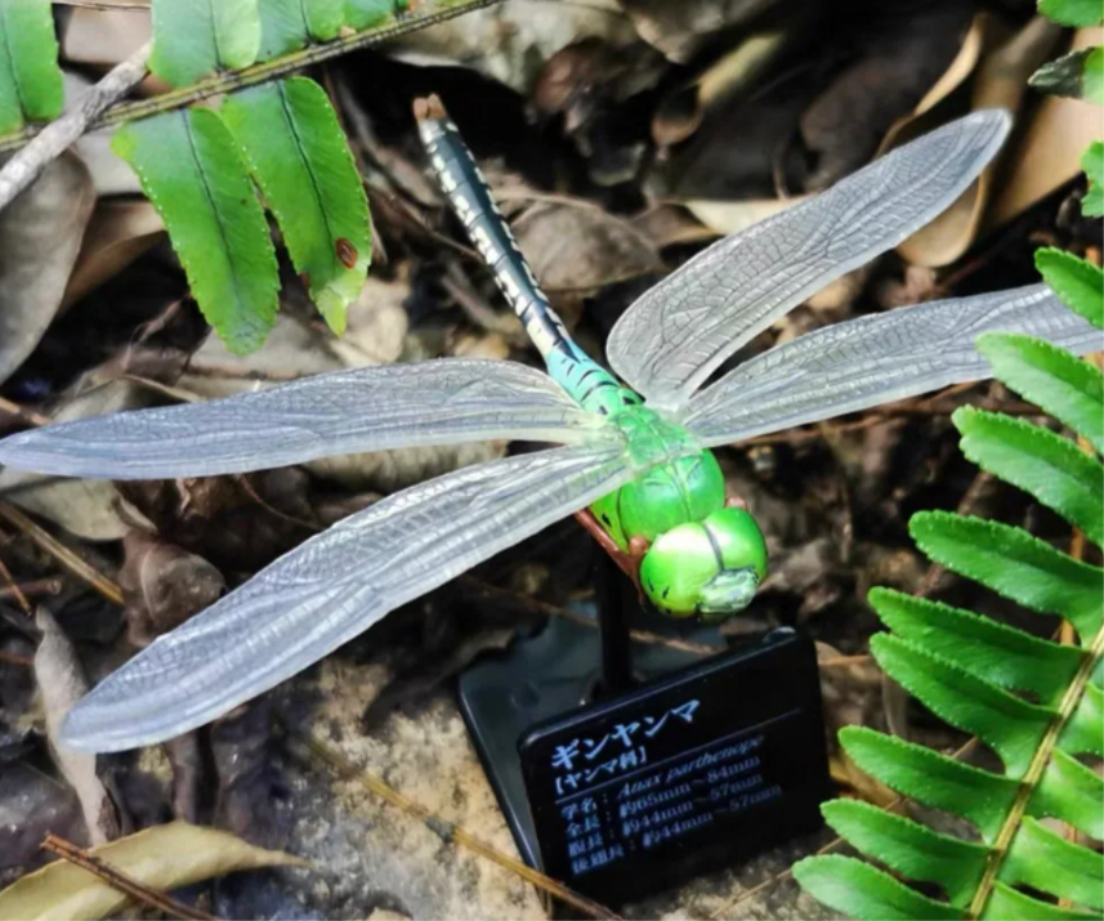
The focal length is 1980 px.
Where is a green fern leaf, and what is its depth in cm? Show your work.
Pixel: (307, 186)
Edges: (271, 85), (343, 330)
Span in pixels = sqrt((343 - 271)^2 + (330 - 85)^2) = 255 px
Real span ≈ 3.3 cm
Distance = focal length * real span / span in pixels = 1980 * 3.3 / 255 = 25.6 cm
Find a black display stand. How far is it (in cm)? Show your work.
Pixel: (648, 745)
Edges: (473, 737), (826, 755)
Span in pixels = sqrt((826 - 473)^2 + (755 - 737)^2) = 353 px
Real span ≈ 4.6 cm
Distance = focal length * real span / span in pixels = 1980 * 4.6 / 353 = 25.8 cm
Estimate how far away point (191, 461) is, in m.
0.23
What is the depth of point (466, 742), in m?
0.28
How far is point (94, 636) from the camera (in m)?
0.28
